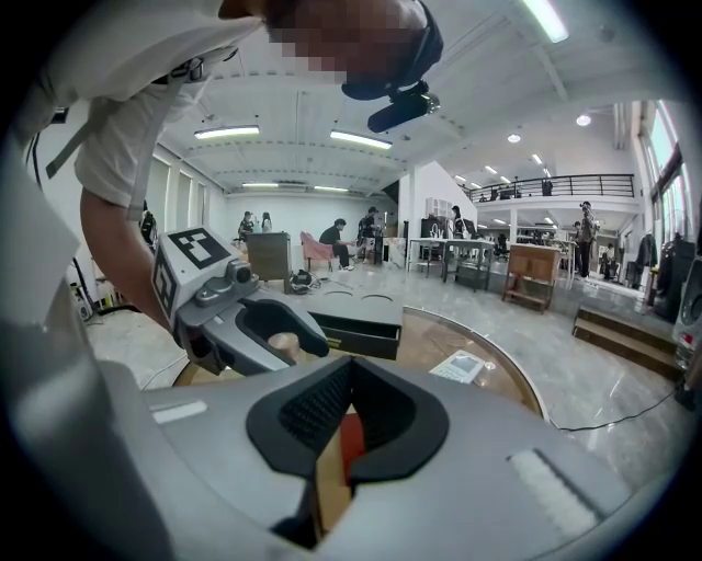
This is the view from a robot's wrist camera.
1. Which sits further from the lens, pixel column 242, row 162 or pixel column 397, row 300?
pixel column 242, row 162
2. Which sits further from the lens, pixel column 358, row 185 or pixel column 448, row 189?
pixel column 358, row 185
3. Which sits further from the lens, pixel column 505, row 318 or pixel column 256, row 208?
pixel column 256, row 208
4. From the camera, how far is pixel column 247, row 191 (feet)?
17
